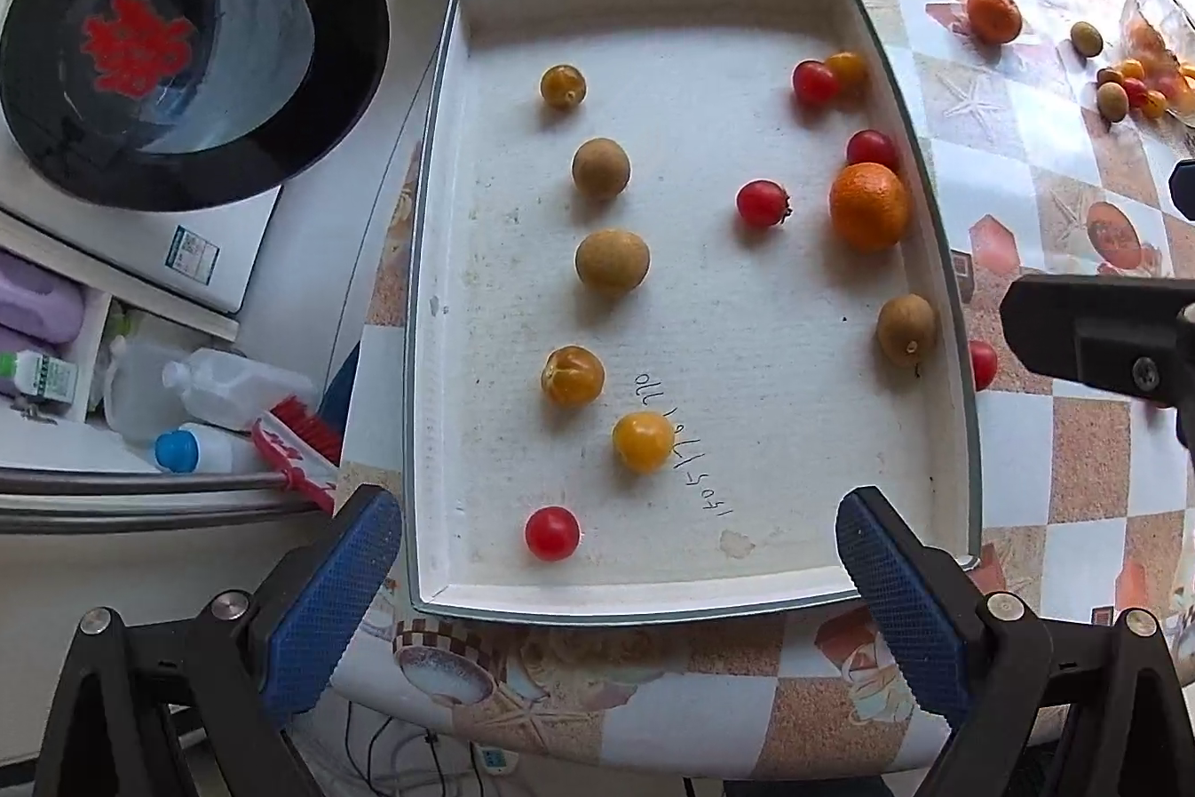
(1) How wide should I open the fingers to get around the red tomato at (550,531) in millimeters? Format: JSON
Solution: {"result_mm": 20}
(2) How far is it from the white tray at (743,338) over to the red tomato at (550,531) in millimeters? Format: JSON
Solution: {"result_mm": 104}
